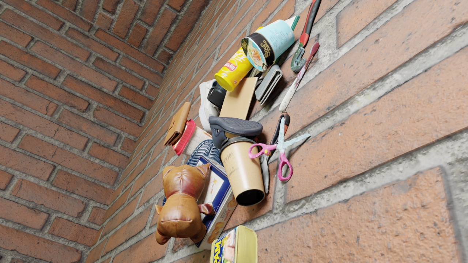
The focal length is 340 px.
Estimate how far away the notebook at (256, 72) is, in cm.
104.6
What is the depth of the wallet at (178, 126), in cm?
110.1
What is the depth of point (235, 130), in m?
0.83
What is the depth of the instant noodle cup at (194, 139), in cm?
110.2
